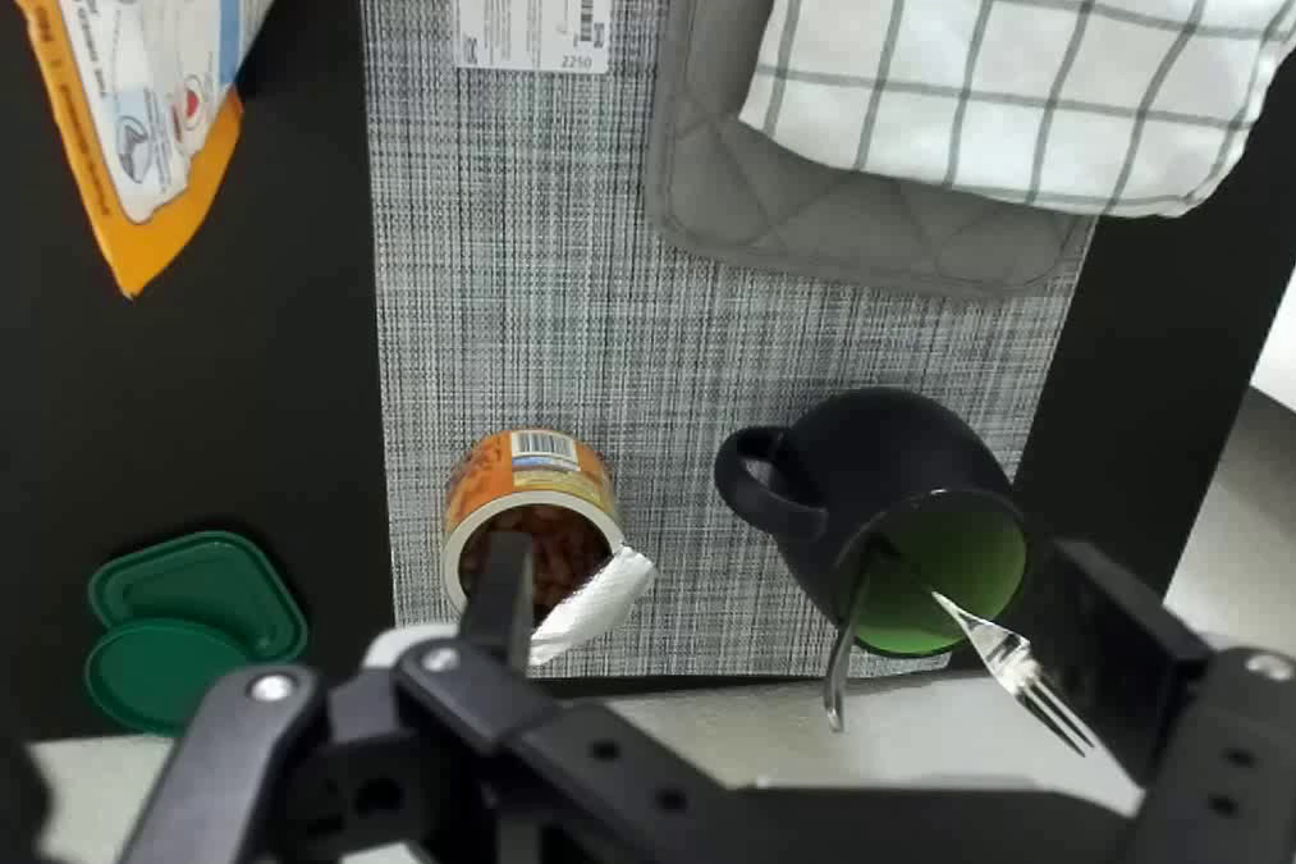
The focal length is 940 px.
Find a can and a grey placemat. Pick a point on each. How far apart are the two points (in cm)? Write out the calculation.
Can: at (527, 465), depth ≈ 42.1 cm
Grey placemat: at (568, 328), depth ≈ 43.2 cm
Difference in the image plane ≈ 6.6 cm
Depth difference = 43.2 - 42.1 = 1.1 cm
Total distance = √(difference in the image plane² + depth difference²) = √(6.6² + 1.1²) = 6.7 cm
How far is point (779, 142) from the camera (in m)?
0.368
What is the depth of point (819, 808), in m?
0.087
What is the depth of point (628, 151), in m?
0.395
